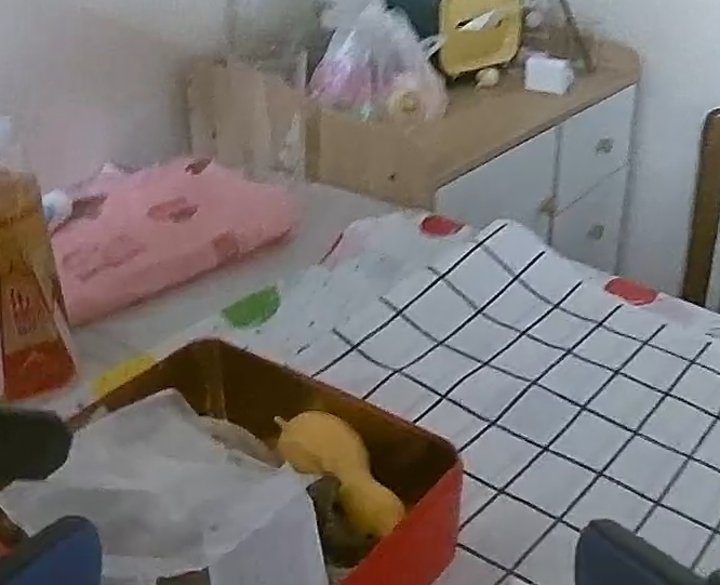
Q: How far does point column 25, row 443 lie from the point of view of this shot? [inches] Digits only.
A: 7.2
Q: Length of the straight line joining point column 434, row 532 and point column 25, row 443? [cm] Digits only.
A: 22.8
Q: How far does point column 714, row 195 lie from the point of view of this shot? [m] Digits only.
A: 1.128
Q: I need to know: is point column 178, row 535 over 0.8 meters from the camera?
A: No
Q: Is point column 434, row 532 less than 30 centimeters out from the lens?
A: No
